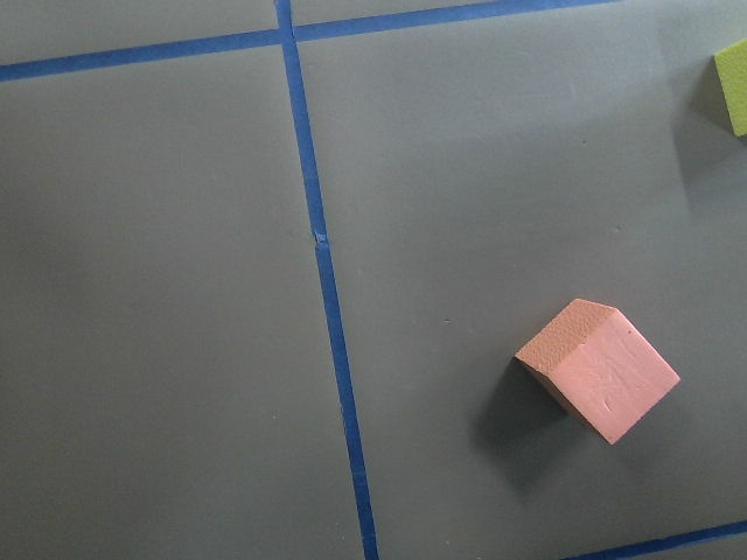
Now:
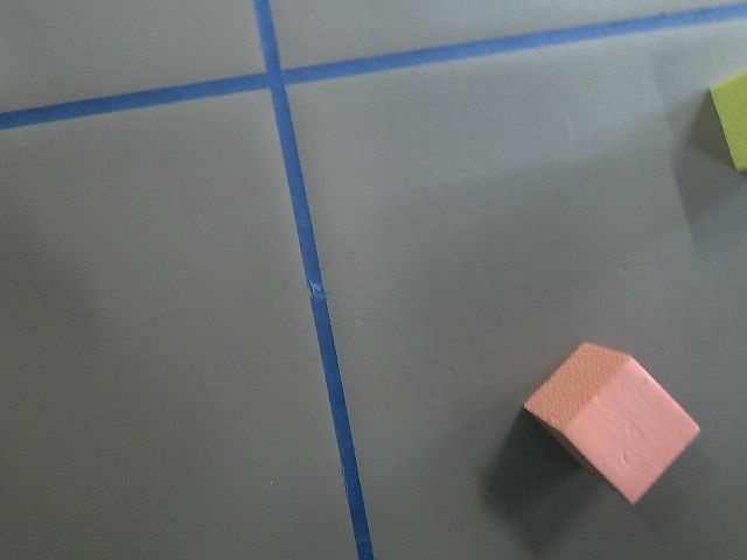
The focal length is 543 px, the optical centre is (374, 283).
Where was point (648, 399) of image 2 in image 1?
[631, 350]
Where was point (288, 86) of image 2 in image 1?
[299, 42]
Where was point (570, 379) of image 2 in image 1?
[559, 331]
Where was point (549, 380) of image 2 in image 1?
[540, 333]
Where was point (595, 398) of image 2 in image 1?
[580, 346]
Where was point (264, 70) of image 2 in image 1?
[276, 26]
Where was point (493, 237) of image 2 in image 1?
[492, 194]
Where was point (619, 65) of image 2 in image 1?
[623, 29]
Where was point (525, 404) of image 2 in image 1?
[517, 353]
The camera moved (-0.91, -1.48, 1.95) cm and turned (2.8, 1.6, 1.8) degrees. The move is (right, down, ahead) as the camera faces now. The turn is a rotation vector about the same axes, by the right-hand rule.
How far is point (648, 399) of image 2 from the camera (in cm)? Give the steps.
In image 1: (631, 350)
Lens distortion: small
Corrected for the turn = (631, 350) rotated by (-2.8, -1.6, -1.8) degrees = (617, 368)
Shift in x = 617 - 648 = -31 px
Pixels from centre = 617 - 374 = 243 px
Depth = (focal length · move right - pixels from centre · move ahead) / shift = (543 · (-0.91) - 243 · 1.95) / (-31) = (-494.13 - 473.85) / (-31) = -967.98 / (-31) = 31.2 cm
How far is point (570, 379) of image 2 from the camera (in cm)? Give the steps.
In image 1: (559, 331)
Lens distortion: small
Corrected for the turn = (559, 331) rotated by (-2.8, -1.6, -1.8) degrees = (545, 352)
Shift in y = 352 - 379 = -27 px
Pixels from centre = 352 - 283 = 69 px
Depth = (focal length · move down - pixels from centre · move ahead) / shift = (543 · (-1.48) - 69 · 1.95) / (-27) = (-803.64 - 134.55) / (-27) = -938.19 / (-27) = 34.7 cm
